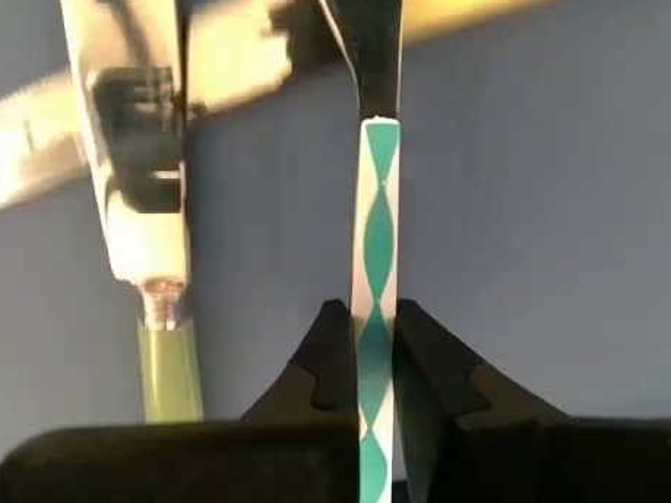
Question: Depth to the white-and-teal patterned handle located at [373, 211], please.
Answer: Approx. 9.1 cm.

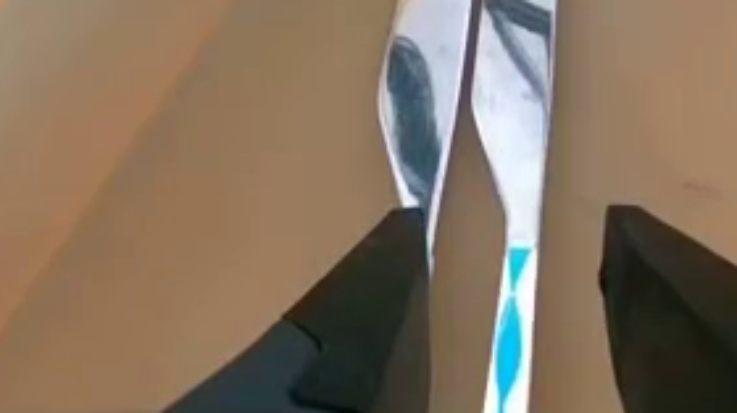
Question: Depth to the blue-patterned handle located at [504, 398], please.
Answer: Approx. 18.0 cm.

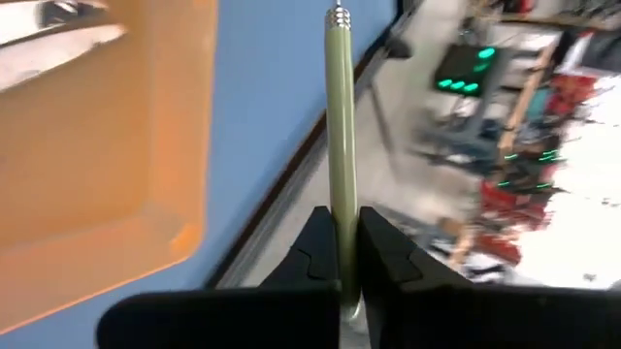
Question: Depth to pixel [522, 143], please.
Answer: Approx. 316.0 cm.

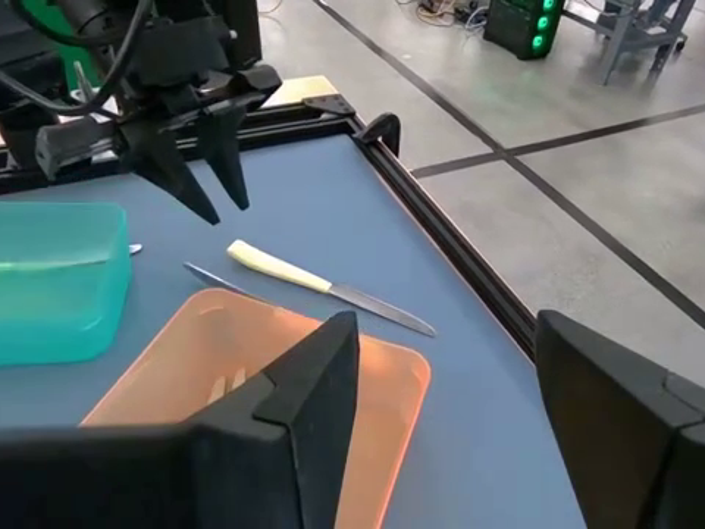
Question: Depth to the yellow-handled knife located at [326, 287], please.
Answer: Approx. 46.1 cm.

